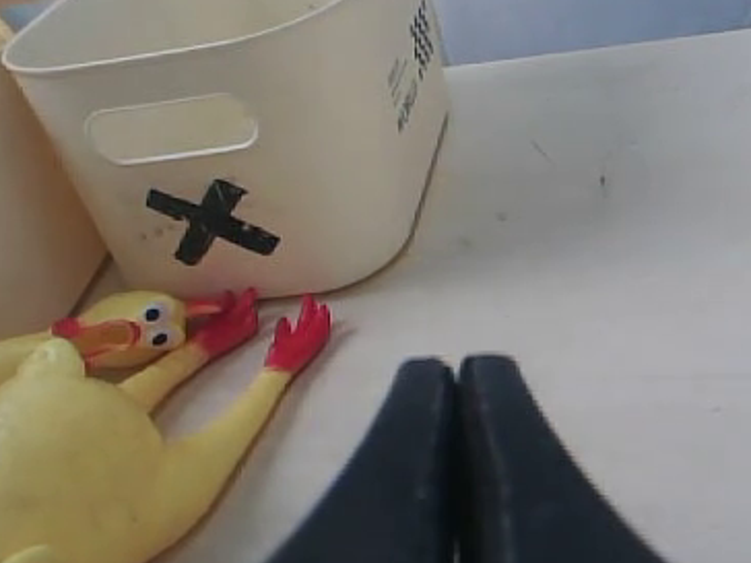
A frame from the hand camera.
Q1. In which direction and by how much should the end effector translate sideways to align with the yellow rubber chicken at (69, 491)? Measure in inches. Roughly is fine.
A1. Maybe 5 in to the left.

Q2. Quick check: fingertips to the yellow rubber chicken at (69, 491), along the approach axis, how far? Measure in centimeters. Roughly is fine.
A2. Looks like 18 cm.

